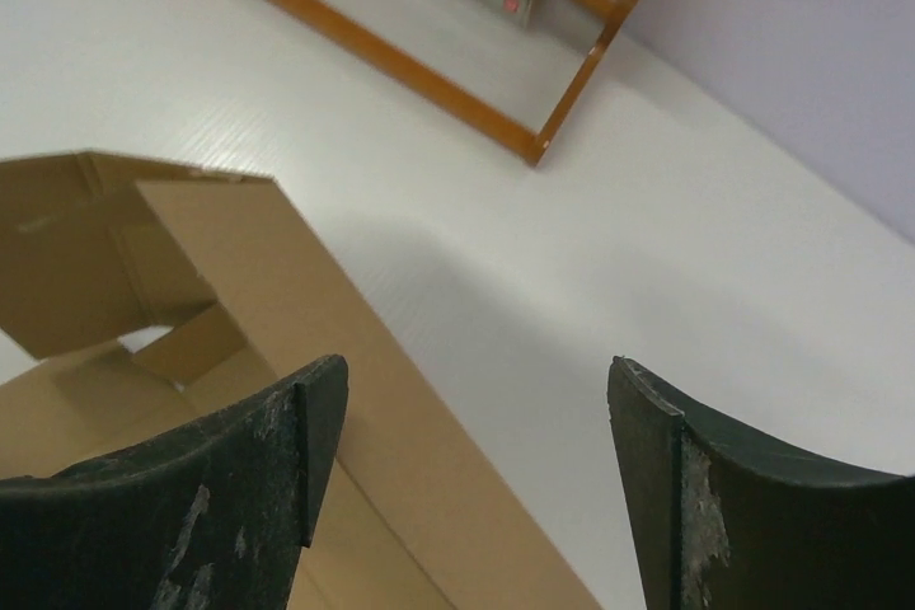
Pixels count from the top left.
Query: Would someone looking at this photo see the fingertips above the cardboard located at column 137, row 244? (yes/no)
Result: no
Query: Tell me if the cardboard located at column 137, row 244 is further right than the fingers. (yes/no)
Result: no
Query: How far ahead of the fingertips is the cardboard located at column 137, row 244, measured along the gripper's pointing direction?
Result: 91 mm
